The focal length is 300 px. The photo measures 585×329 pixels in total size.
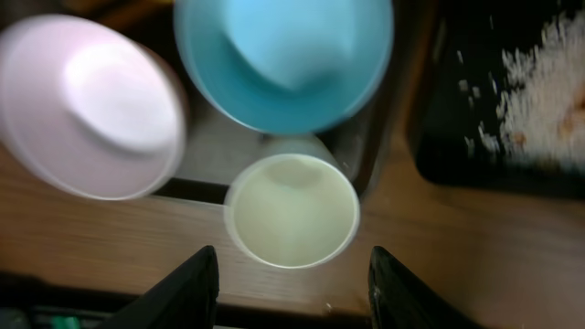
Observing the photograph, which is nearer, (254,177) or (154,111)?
(254,177)

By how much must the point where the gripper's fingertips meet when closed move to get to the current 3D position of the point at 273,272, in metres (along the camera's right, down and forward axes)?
(-0.016, 0.076, 0.205)

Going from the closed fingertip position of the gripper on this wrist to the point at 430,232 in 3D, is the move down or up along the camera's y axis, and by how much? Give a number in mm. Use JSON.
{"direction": "down", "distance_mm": 30}

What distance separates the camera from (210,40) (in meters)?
0.185

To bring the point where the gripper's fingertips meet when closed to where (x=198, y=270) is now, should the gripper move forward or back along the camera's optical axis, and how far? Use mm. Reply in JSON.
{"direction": "back", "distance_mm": 19}

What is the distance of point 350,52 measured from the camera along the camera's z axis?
0.205 metres

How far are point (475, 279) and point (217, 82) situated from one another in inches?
12.16

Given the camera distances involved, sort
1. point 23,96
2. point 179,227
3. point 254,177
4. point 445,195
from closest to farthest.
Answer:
point 254,177
point 23,96
point 445,195
point 179,227

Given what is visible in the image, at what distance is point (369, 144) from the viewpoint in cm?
24.2

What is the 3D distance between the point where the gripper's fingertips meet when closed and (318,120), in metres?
0.117

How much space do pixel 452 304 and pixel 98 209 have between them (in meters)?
0.369

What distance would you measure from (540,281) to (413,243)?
143 millimetres

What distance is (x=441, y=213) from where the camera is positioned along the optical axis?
0.879 ft

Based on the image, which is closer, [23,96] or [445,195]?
[23,96]

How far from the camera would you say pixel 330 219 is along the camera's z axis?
192 mm

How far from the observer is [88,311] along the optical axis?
309 millimetres

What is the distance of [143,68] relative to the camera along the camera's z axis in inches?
8.66

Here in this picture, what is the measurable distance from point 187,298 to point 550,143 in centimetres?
28.6

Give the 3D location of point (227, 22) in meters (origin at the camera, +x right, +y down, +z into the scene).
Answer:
(-0.042, -0.094, 0.197)

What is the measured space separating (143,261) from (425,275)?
286mm

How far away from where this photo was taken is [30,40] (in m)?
0.176

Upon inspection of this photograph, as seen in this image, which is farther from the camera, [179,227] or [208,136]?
[179,227]

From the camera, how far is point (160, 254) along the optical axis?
0.294 meters

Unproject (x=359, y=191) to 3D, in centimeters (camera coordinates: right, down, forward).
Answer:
(5.8, 2.4, 24.8)

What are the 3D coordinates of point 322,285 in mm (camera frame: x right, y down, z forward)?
(33, 126, 305)

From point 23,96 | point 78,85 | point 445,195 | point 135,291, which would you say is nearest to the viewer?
point 23,96

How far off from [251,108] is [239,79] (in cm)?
2.4
